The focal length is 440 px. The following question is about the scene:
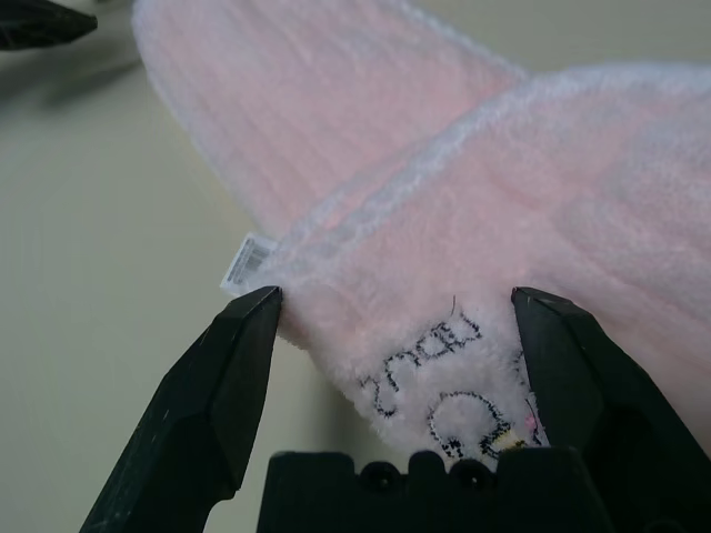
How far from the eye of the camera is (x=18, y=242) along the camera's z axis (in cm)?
20.8

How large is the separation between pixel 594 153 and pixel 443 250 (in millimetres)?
58

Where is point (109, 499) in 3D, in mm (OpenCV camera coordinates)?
(-34, 33, 61)

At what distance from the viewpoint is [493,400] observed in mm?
98

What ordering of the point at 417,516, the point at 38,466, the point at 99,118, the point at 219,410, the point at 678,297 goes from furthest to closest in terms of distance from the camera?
the point at 99,118, the point at 38,466, the point at 678,297, the point at 219,410, the point at 417,516

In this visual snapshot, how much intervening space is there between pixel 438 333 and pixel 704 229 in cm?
7.5

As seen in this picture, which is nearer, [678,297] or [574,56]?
[678,297]

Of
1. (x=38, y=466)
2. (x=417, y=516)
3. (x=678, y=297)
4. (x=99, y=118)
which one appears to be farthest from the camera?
(x=99, y=118)

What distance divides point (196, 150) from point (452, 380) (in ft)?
0.554

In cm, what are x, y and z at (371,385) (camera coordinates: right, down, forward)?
(0.5, 2.9, 10.6)

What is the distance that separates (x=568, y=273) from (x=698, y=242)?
3.2 centimetres

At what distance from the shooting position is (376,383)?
10.5cm

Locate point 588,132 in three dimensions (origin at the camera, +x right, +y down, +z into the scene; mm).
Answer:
(75, -43, 136)

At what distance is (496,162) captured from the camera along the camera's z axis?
135 millimetres

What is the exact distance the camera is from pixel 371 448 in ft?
0.439

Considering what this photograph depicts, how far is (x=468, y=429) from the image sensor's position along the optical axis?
0.096 meters

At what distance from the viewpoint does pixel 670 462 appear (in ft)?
0.213

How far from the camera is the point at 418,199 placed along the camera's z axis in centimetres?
12.9

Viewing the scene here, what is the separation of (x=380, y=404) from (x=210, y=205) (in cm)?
12.7

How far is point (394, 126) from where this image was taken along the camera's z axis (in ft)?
0.573

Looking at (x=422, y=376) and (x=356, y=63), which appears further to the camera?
(x=356, y=63)

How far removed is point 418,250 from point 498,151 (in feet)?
0.145

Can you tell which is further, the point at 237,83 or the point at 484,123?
the point at 237,83
